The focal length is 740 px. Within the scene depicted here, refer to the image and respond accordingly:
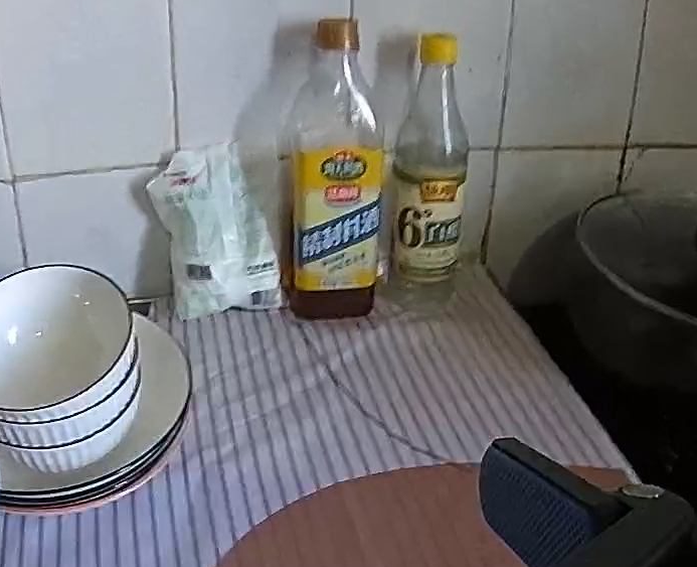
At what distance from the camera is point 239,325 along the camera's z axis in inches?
25.86

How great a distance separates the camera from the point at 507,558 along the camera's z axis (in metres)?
0.456

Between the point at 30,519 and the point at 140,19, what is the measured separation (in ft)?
1.297

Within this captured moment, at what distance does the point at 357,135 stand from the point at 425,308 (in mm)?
179

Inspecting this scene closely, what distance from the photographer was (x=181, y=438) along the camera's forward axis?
1.576 ft

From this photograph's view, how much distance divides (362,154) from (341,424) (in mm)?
215

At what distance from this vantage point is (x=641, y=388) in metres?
0.572

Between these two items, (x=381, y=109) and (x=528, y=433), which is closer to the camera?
(x=528, y=433)

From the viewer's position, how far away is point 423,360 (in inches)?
24.95

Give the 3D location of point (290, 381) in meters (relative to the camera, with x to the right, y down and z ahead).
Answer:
(-0.046, 0.078, 0.595)

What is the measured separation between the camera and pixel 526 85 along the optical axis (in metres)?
0.680

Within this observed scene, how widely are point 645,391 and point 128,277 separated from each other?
0.474 metres

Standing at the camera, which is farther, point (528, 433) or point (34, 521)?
point (528, 433)

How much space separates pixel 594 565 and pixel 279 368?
543 millimetres

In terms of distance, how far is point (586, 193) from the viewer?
0.761 metres

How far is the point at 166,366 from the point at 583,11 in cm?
49.5

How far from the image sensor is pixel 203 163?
63.4 centimetres

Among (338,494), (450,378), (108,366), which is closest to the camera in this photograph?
(108,366)

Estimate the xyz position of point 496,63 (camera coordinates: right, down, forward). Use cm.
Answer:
(14.1, -20.1, 66.1)

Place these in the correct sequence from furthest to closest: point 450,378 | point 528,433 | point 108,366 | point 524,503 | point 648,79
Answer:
point 648,79
point 450,378
point 528,433
point 108,366
point 524,503

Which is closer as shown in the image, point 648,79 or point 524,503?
point 524,503

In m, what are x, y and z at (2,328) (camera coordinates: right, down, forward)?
(-0.221, 0.030, 0.441)

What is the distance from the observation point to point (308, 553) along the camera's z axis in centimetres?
45.1
